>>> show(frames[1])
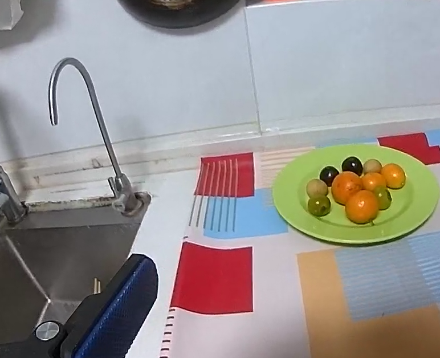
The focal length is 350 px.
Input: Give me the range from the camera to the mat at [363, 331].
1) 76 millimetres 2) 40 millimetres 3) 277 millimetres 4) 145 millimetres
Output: 3) 277 millimetres
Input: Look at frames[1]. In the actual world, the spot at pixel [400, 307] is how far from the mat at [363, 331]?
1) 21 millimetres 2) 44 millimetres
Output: 2) 44 millimetres
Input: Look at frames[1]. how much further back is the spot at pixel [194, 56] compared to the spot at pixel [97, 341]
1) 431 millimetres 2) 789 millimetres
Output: 1) 431 millimetres
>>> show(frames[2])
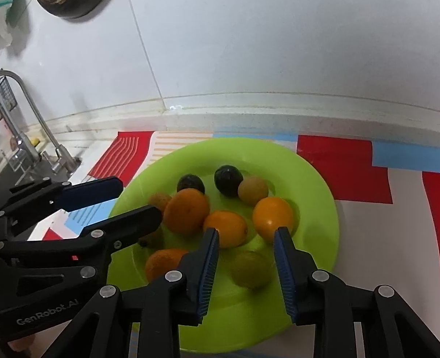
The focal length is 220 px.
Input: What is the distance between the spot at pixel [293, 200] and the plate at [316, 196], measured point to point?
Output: 20 millimetres.
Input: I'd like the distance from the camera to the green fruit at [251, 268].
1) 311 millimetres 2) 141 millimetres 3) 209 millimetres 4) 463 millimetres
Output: 2) 141 millimetres
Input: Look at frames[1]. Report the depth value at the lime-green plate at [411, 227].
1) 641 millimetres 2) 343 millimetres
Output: 2) 343 millimetres
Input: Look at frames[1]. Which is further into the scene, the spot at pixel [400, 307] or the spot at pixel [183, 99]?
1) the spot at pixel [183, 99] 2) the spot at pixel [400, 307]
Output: 1) the spot at pixel [183, 99]
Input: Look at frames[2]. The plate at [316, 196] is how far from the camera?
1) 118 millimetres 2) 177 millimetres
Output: 2) 177 millimetres
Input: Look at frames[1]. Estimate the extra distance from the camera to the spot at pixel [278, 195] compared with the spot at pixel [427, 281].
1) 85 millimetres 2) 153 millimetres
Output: 2) 153 millimetres
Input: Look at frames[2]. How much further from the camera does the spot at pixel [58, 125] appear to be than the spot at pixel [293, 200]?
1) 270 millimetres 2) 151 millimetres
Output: 1) 270 millimetres
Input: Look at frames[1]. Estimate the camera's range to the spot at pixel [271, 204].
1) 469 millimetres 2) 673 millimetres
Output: 1) 469 millimetres
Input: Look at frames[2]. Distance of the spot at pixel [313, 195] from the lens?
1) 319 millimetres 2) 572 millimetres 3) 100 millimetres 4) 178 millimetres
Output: 4) 178 millimetres
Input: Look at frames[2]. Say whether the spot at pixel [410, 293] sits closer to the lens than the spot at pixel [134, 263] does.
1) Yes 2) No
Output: 1) Yes
